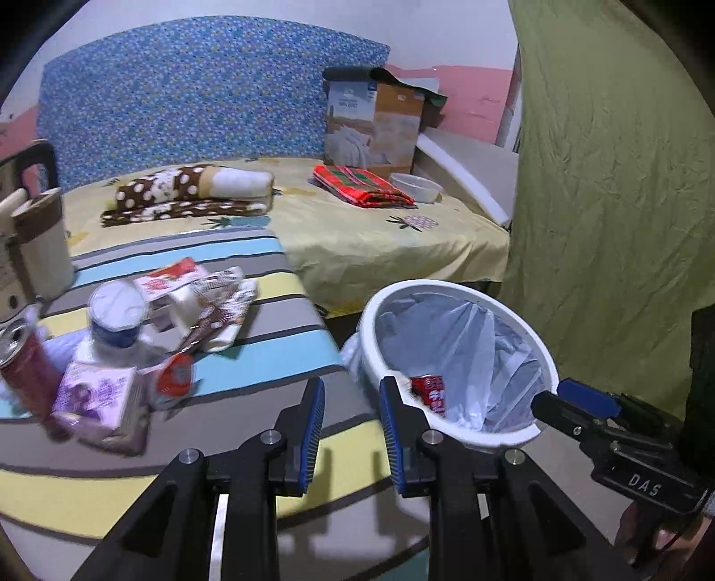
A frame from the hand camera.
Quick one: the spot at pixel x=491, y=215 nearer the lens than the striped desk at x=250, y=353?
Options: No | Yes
No

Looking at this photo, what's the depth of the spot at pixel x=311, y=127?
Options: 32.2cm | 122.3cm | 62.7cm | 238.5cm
122.3cm

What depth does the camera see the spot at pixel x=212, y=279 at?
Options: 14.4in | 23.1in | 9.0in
9.0in

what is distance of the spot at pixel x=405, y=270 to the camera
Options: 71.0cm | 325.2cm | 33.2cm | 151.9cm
71.0cm

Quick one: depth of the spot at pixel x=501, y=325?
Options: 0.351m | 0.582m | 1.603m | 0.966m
0.351m

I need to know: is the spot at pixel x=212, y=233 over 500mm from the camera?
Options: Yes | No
No

